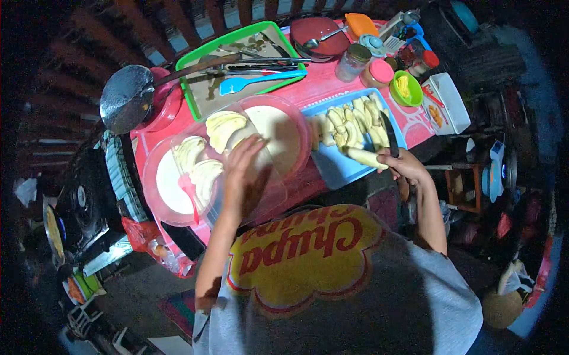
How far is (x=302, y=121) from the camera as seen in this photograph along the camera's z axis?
44.0 cm

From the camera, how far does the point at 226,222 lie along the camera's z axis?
0.282m

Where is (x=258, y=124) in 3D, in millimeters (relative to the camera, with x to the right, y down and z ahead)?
(-87, -159, 459)

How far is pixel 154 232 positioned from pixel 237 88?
57.1cm

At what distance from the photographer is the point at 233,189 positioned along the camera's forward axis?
27.7cm

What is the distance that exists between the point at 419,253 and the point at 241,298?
0.214 m

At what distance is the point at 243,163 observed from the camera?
281 mm

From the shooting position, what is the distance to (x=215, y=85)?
1.545 feet

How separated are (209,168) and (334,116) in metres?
0.355

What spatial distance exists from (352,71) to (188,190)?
575 mm

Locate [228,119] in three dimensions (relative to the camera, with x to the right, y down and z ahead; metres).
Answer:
(-0.141, -0.147, 0.376)

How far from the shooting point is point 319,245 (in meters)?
0.204

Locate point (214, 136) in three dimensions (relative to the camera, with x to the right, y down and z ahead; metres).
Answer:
(-0.179, -0.111, 0.386)

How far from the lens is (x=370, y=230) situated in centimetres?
20.2

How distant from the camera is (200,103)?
0.472 meters

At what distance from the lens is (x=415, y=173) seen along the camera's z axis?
1.026ft
